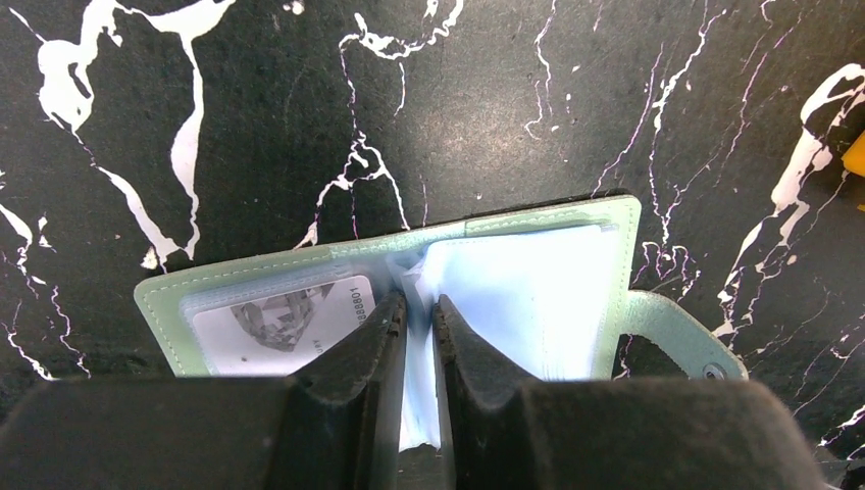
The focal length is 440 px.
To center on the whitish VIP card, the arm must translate left.
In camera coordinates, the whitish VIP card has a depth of 0.14 m.
